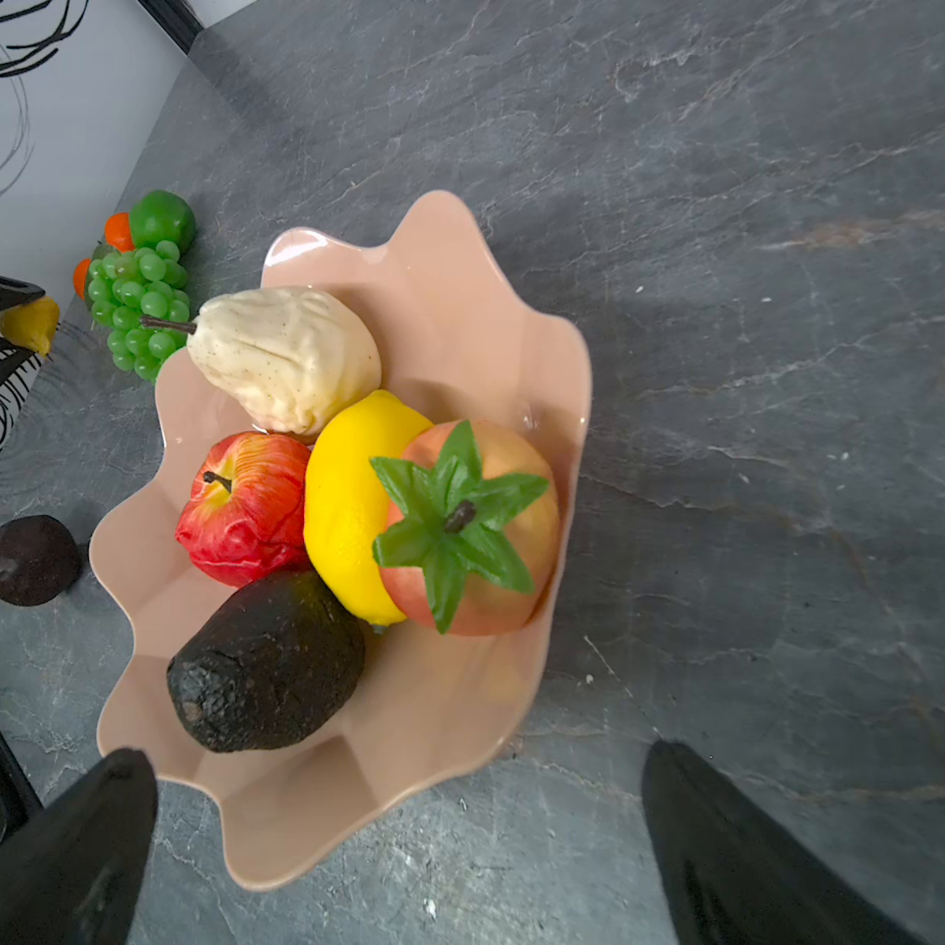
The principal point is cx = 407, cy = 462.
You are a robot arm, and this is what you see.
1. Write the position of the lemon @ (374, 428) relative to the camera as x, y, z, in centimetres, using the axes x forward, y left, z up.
(20.0, 0.8, 1.4)
